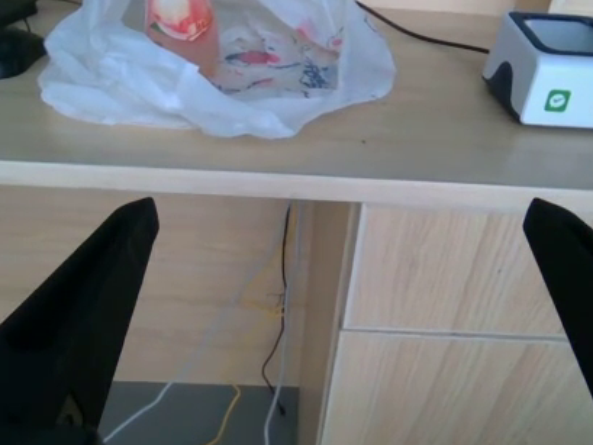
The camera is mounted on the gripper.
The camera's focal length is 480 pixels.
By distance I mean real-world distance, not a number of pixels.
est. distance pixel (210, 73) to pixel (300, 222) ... 19.0 in.
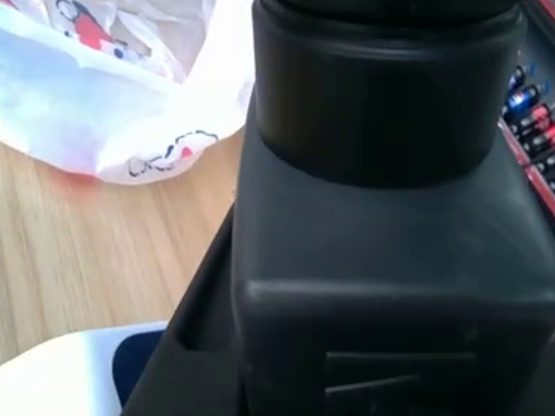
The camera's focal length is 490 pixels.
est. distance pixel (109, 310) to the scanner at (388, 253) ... 7.5 in.
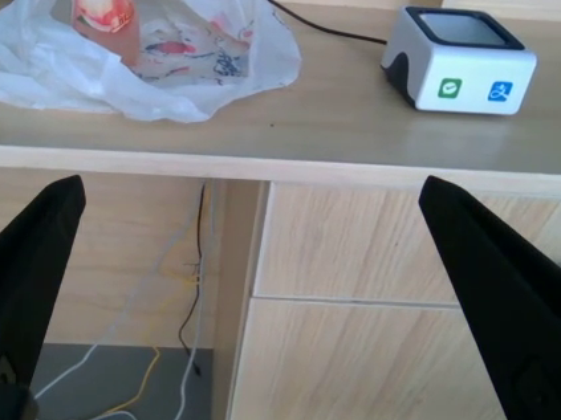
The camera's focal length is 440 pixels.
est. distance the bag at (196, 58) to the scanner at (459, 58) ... 9.9 in.
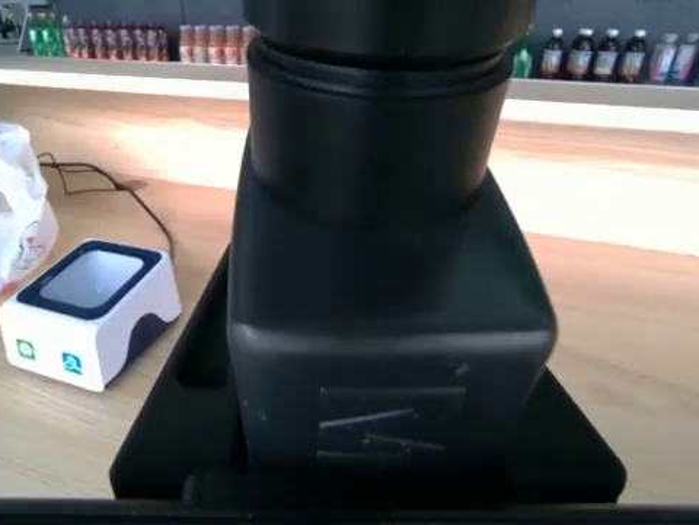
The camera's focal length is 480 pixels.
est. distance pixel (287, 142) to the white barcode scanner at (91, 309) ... 13.3 in.
